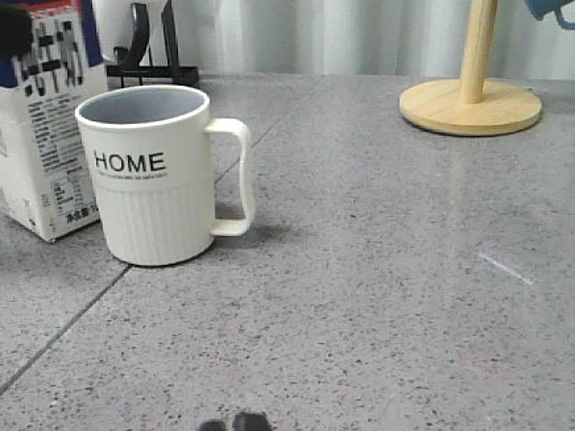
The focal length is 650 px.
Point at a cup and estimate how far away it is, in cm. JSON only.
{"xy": [144, 133], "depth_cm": 36.8}
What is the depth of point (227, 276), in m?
0.410
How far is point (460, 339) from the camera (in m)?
0.341
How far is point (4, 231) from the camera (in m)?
0.488
